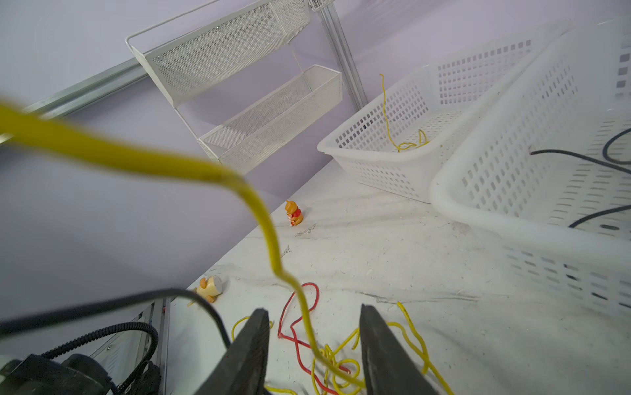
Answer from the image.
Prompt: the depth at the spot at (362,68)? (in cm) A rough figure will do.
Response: 67

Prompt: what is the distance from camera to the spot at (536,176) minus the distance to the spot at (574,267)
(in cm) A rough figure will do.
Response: 10

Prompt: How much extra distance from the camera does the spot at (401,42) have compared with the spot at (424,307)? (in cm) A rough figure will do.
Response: 32

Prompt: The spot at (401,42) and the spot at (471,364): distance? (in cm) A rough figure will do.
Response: 60

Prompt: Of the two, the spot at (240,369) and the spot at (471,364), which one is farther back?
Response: spot at (471,364)

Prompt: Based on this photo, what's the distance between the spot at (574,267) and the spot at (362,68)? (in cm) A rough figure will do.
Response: 66

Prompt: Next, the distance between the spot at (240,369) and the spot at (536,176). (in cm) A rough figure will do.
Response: 33

